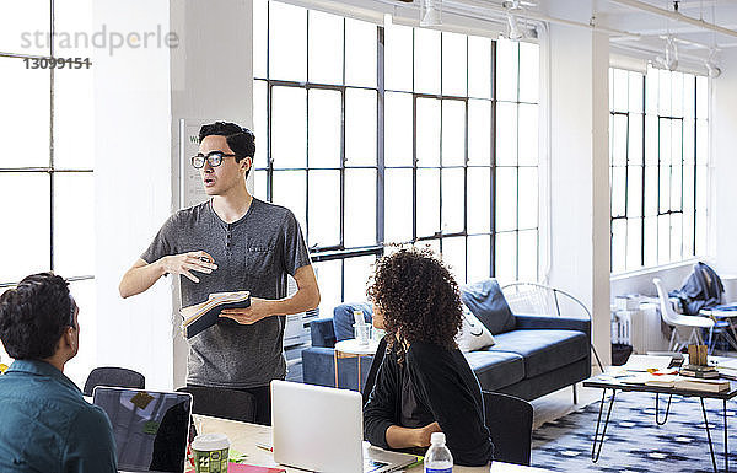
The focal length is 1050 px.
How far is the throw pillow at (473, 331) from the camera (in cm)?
775.4
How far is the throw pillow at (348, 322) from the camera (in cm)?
684.8
